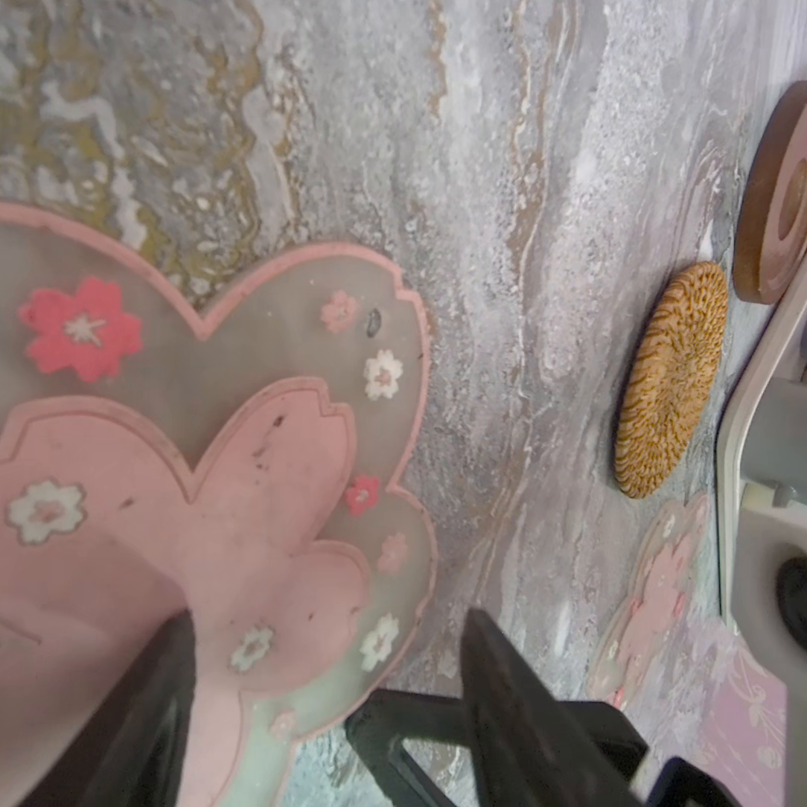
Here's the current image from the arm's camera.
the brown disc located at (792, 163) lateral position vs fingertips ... 23.2cm to the right
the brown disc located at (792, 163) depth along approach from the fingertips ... 19.5cm
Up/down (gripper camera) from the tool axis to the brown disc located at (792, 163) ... Up
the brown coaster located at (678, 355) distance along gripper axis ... 13.8cm
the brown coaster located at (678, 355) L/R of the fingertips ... Right
